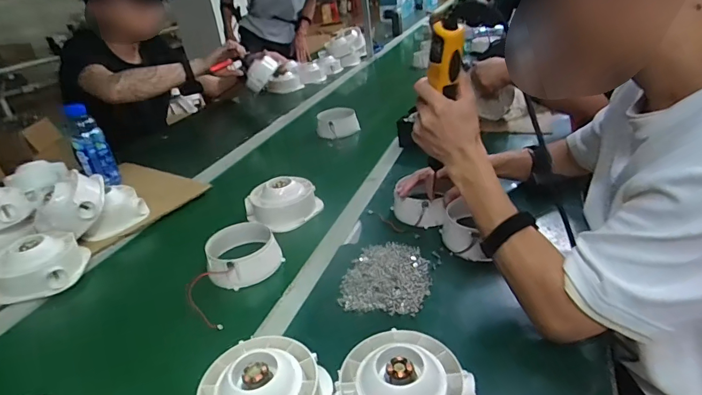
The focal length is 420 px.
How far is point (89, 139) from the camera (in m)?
0.985
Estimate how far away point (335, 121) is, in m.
1.216
